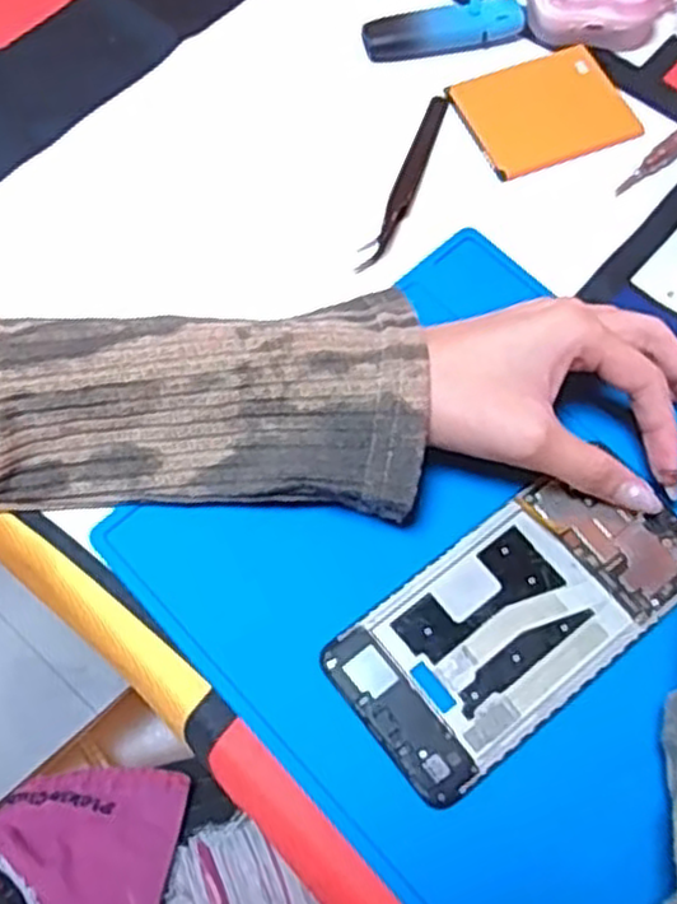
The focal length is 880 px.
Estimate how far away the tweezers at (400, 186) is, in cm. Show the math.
Edges: (446, 96), (362, 271)
Actual size across the line of sight ≈ 9.3 cm
Size in pixels = sqrt((446 - 362)^2 + (271 - 96)^2) = 194 px
Depth = focal length * actual size / size in pixels = 880 * 9.3 / 194 = 42.2 cm
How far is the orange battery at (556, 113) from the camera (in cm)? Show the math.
Edges: (472, 137), (617, 89)
Actual size across the line of sight ≈ 7.7 cm
Size in pixels = sqrt((617 - 472)^2 + (137 - 89)^2) = 153 px
Depth = focal length * actual size / size in pixels = 880 * 7.7 / 153 = 44.3 cm
